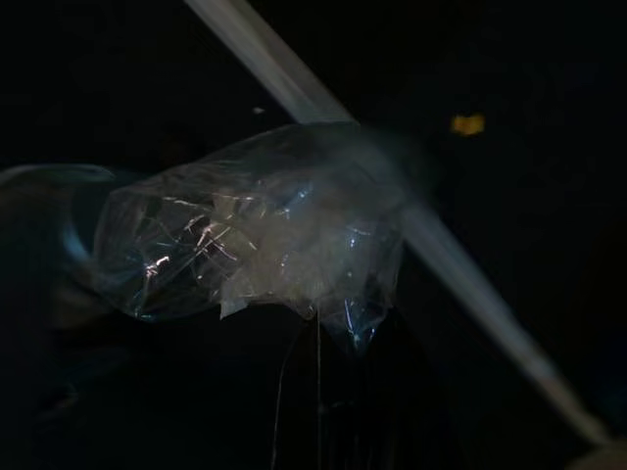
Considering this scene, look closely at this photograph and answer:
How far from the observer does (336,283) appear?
0.291 ft

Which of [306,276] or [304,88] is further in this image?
[304,88]

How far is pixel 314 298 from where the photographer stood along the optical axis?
0.088m

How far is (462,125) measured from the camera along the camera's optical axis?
0.629 metres

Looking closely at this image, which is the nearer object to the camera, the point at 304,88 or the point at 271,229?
the point at 271,229

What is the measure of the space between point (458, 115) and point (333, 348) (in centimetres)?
62.7

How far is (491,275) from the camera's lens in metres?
0.679

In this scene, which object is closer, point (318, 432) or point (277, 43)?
point (318, 432)

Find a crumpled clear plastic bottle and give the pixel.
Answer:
(261, 236)

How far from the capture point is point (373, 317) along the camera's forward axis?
8.4 cm

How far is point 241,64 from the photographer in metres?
0.618

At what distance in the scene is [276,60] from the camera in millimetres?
620

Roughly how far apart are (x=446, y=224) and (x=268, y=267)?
1.981 feet

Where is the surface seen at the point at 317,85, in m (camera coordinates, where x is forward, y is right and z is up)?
(0.626, 0.005, 0.230)

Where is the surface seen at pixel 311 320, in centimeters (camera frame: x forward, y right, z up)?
(8.2, -0.1, -1.9)

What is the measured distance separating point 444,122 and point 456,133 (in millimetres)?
26

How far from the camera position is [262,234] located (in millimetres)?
100
